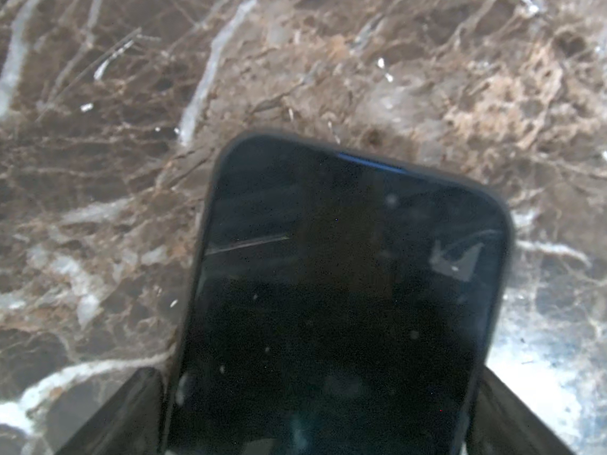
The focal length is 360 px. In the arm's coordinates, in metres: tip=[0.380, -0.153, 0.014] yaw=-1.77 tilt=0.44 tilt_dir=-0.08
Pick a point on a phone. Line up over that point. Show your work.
Phone: pixel (335, 308)
Going straight down, the gripper lands at: (307, 392)
Gap right in the picture ≈ 0.008 m
Gap up in the picture ≈ 0.022 m
Picture right, in the arm's axes = (cos(yaw), sin(yaw)) = (cos(-1.77), sin(-1.77)) = (-0.198, -0.980)
Picture up, in the arm's axes = (-sin(yaw), cos(yaw)) = (0.980, -0.198)
Move = gap right × picture right + gap up × picture up = 0.008 × (-0.198, -0.980) + 0.022 × (0.980, -0.198) = (0.020, -0.012) m
Goal = tip + move = (0.380, -0.153) + (0.020, -0.012) = (0.400, -0.165) m
Length of the move = √(0.020² + (-0.012)²) = 0.023 m
Lined up already (within 0.02 m)? 0.023 ≥ 0.02, so no
